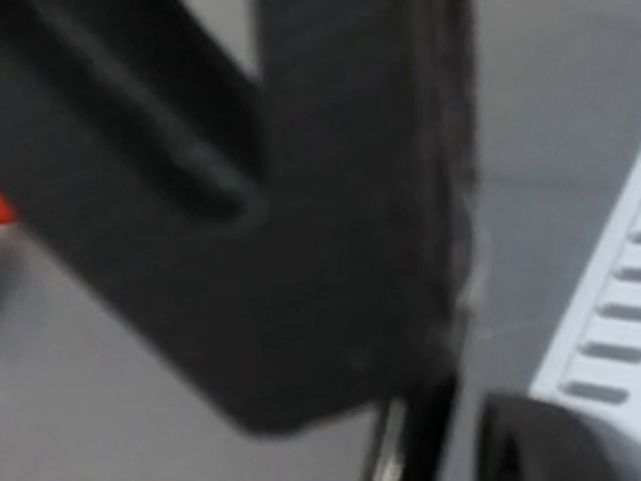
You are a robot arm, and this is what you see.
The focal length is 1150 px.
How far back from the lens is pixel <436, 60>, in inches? approximately 2.7 in
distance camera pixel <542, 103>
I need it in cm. approximately 33.3 cm
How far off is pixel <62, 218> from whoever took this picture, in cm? approximately 7.4 cm
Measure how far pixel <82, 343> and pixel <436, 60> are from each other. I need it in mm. approximately 344 mm
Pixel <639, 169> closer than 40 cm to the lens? yep
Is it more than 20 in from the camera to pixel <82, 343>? nope
